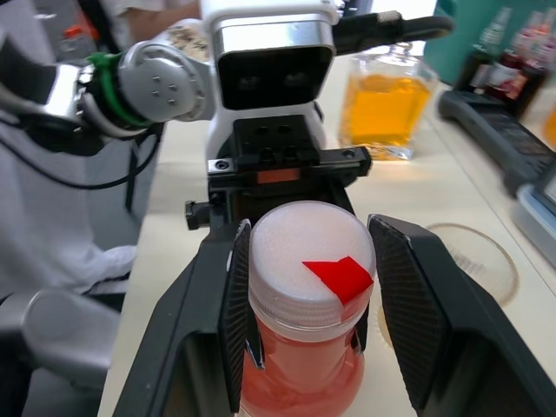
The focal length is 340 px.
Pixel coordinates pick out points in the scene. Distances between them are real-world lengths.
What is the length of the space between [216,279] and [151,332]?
1.5 centimetres

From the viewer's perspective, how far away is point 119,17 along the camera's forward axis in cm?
86.3

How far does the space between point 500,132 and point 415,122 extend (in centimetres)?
14.4

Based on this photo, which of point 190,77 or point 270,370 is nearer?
point 270,370

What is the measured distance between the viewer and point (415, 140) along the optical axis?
47.9cm

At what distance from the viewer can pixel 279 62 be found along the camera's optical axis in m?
0.116

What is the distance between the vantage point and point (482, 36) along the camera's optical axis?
1.713ft

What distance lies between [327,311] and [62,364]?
0.431 metres

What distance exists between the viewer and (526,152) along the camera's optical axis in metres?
0.420

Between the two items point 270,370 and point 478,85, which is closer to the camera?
point 270,370

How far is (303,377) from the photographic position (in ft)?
0.378

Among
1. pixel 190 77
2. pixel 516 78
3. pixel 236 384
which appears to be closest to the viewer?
pixel 236 384

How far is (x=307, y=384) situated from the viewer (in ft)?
0.394

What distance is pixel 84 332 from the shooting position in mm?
411

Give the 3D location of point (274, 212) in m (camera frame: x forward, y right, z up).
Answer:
(0.104, -0.002, -0.002)

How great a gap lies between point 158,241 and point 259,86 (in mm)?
239

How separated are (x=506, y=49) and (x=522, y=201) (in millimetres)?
274

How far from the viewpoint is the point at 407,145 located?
1.398 ft

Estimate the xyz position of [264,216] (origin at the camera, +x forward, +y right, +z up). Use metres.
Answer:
(0.103, -0.004, -0.003)

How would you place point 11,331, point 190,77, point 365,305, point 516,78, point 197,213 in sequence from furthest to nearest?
1. point 516,78
2. point 11,331
3. point 190,77
4. point 197,213
5. point 365,305

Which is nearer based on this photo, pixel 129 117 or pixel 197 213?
pixel 197 213

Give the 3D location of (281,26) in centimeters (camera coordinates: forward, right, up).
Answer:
(10.9, 0.1, 5.8)

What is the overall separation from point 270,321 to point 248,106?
89mm
